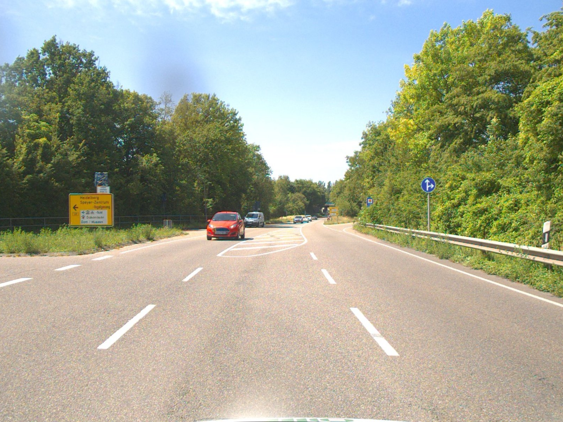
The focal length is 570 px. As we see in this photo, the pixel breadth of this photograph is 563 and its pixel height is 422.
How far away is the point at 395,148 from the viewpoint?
148ft

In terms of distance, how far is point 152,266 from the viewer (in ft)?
49.3

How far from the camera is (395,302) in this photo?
9.58 m

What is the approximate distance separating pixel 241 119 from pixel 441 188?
52.6m

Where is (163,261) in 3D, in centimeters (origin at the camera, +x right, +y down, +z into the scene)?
(-344, 140, 1651)

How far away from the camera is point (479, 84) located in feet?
99.1

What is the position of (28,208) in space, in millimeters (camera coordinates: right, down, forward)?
(-17585, -152, 39447)

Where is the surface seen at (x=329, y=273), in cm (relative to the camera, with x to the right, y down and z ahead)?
(116, 144, 1379)

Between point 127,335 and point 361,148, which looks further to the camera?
point 361,148

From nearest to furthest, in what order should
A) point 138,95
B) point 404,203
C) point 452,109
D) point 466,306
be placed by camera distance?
point 466,306 → point 452,109 → point 404,203 → point 138,95

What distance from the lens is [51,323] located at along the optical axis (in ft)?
24.3

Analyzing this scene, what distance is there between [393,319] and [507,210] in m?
14.5

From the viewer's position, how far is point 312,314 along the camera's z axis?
8.30 metres

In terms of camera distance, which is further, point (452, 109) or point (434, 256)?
point (452, 109)

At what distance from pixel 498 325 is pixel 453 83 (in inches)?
1194

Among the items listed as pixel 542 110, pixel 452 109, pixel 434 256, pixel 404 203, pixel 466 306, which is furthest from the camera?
pixel 404 203

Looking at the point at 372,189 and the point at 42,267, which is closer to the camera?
the point at 42,267

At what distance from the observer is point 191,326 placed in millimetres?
7406

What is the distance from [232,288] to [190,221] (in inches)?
2129

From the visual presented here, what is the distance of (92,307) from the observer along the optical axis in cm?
859

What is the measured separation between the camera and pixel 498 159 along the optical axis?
25332mm

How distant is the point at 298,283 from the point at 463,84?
22220 mm

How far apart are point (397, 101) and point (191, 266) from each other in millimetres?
32621
